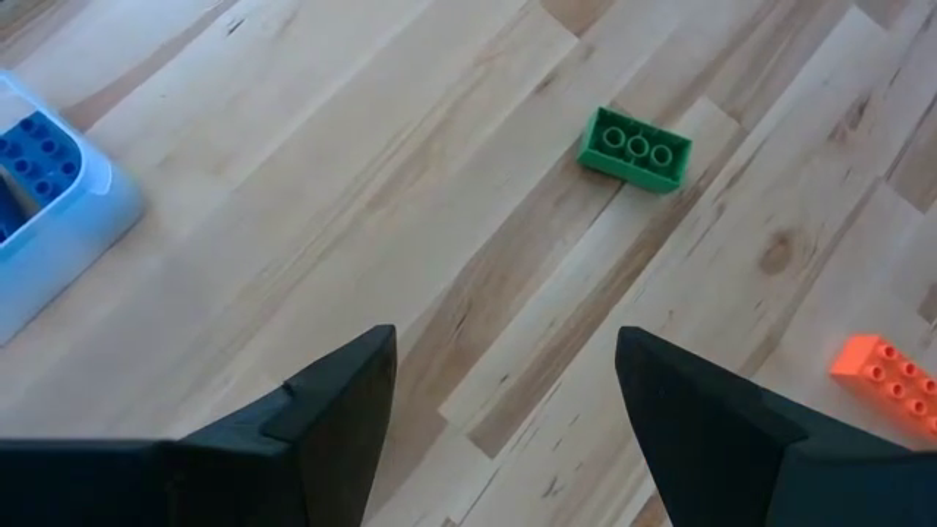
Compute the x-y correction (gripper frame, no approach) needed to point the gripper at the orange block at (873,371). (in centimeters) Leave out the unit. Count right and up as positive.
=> (+24.1, -10.6)
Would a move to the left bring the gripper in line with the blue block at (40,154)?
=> yes
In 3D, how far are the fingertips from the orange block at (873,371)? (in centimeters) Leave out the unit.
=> 30.7
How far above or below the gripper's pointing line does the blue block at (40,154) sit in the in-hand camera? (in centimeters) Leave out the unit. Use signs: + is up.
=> +2.6
